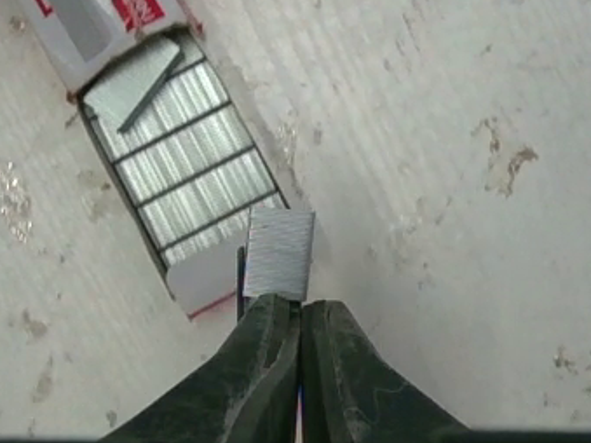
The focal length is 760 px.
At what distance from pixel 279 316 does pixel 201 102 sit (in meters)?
0.09

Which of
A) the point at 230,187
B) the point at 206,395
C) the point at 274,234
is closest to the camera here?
the point at 206,395

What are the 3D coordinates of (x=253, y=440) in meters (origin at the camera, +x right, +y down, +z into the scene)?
(-0.004, 0.022, 0.077)

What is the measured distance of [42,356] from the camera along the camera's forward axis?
20.7 centimetres

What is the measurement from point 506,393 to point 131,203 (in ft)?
0.37

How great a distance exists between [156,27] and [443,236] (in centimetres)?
9.2

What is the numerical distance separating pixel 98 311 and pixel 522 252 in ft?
0.38

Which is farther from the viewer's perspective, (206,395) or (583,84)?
(583,84)

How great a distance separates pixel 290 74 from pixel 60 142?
0.07 metres

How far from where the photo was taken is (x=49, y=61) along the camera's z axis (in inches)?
8.07

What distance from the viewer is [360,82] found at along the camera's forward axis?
203mm

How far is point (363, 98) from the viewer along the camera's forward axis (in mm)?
203

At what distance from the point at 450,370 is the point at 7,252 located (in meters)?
0.12

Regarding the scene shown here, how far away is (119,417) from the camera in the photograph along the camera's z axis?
0.680ft

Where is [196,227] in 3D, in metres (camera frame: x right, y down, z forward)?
(-0.026, 0.002, 0.197)

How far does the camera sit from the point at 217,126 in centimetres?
19.7

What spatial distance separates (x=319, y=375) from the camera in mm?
99

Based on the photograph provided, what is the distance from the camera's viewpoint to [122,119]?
192 millimetres

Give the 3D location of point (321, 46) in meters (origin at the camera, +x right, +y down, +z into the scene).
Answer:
(0.007, -0.047, 0.203)

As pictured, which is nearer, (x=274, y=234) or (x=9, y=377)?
(x=274, y=234)

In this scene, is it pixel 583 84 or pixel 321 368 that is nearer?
pixel 321 368

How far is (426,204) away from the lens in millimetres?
204

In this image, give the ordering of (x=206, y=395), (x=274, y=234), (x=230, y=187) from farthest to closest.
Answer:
1. (x=230, y=187)
2. (x=274, y=234)
3. (x=206, y=395)
